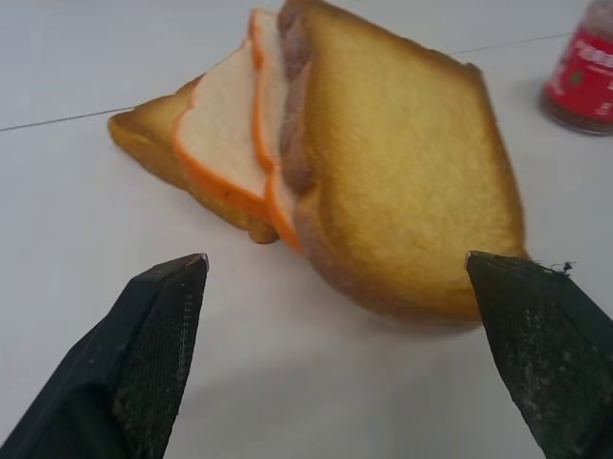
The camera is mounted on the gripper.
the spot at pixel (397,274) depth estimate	4 inches
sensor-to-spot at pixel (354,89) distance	6 inches
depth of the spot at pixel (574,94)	9 inches
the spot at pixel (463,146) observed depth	6 inches
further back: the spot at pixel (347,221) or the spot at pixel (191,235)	The spot at pixel (191,235)
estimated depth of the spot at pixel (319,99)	5 inches
